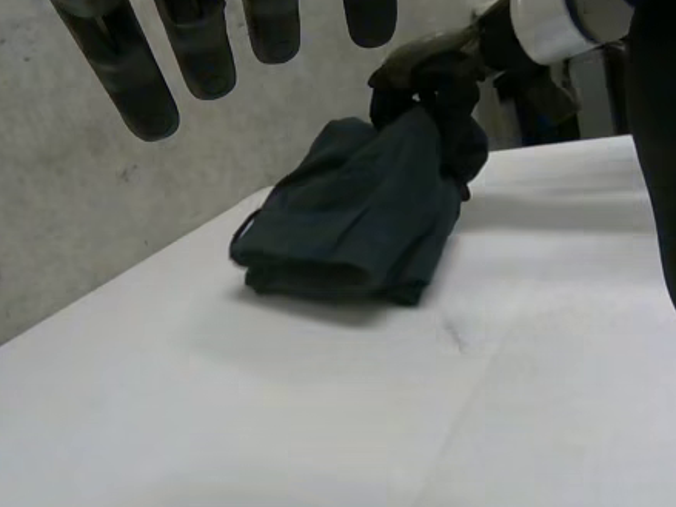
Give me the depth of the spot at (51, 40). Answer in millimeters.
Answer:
Somewhere near 720 mm.
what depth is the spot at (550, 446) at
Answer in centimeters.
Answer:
Looks like 27.3 cm.
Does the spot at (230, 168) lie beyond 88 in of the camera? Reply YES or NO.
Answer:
NO
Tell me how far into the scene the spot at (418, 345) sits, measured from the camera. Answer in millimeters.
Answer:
Its depth is about 389 mm.
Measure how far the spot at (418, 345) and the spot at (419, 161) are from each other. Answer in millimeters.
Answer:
My estimate is 165 mm.
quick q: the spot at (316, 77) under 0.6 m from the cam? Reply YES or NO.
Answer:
NO
